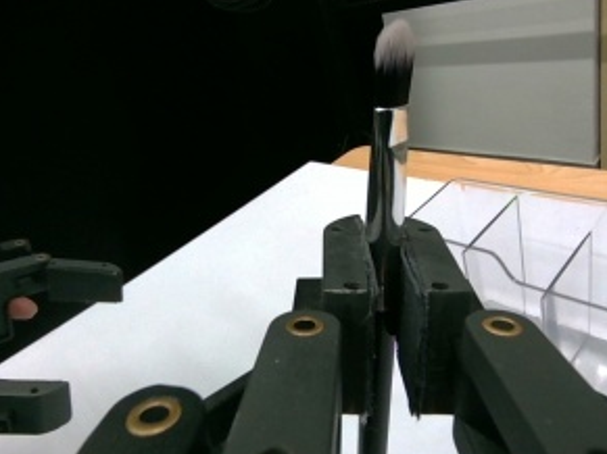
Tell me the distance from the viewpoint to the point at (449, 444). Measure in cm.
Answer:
24.5 centimetres
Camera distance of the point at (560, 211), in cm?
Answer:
24.0 centimetres
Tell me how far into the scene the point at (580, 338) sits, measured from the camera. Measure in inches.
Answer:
8.0 inches
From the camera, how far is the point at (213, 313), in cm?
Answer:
42.4 centimetres
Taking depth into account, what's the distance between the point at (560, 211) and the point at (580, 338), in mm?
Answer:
72 millimetres
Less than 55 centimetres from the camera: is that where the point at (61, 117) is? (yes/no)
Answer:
no
